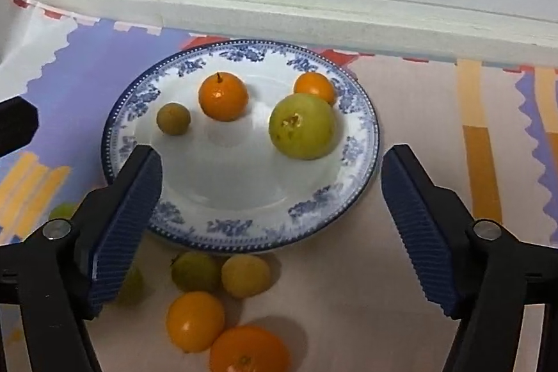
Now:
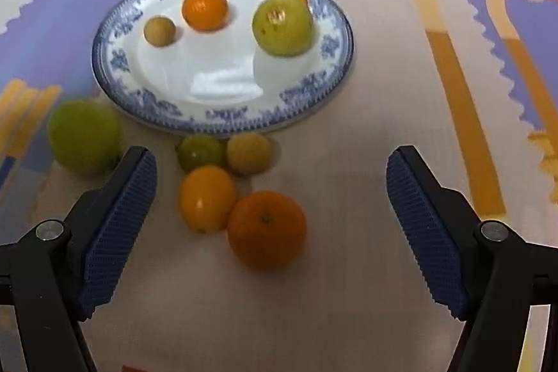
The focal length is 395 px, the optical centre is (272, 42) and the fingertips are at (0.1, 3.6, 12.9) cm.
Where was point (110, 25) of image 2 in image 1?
[125, 106]
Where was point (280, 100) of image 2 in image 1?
[288, 217]
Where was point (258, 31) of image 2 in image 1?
[273, 135]
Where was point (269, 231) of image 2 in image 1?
out of view
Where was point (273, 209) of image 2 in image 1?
[254, 350]
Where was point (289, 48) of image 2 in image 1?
[306, 153]
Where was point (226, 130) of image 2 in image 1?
[225, 247]
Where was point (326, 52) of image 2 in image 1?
[347, 159]
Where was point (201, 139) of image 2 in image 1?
[198, 257]
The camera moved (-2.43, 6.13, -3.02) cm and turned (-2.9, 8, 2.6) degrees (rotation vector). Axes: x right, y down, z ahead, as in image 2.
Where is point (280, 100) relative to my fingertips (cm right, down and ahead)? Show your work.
In image 1: (288, 217)
Lens distortion: too large to triangulate
Depth: about 27.8 cm
Right of the camera = (x - centre x) * depth / focal length = (280 - 272) * 27.8 / 395 = 0.6 cm
Down from the camera = (y - centre y) * depth / focal length = (100 - 42) * 27.8 / 395 = 4.1 cm
From the fingertips = (right, down, depth) - fingertips = (0.6, 4.1, 27.8) - (0.1, 3.6, 12.9) = (0.5, 0.5, 14.9) cm
Would the fingertips close on that exact spot? no
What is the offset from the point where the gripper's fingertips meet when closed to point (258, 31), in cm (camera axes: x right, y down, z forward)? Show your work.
In image 1: (273, 135)
Lens distortion: small
With the camera's turn undone = (273, 135) rotated by (2.9, -8, -2.6) degrees = (222, 116)
Disparity in y = 116 - 31 = 85 px
Pixels from centre = 116 - 42 = 74 px
Depth = (focal length * move down - pixels from centre * move ahead) / disparity = (395 * 6.13 - 74 * (-3.02)) / 85 = (2421.35 - (-223.48)) / 85 = 2644.83 / 85 = 31.1 cm
Right of the camera = (x - centre x) * depth / focal length = (258 - 272) * 31.1 / 395 = -1.1 cm
Down from the camera = (y - centre y) * depth / focal length = (31 - 42) * 31.1 / 395 = -0.9 cm
From the fingertips = (right, down, depth) - fingertips = (-1.1, -0.9, 31.1) - (0.1, 3.6, 12.9) = (-1.2, -4.5, 18.2) cm
Would the fingertips close on that exact spot? no
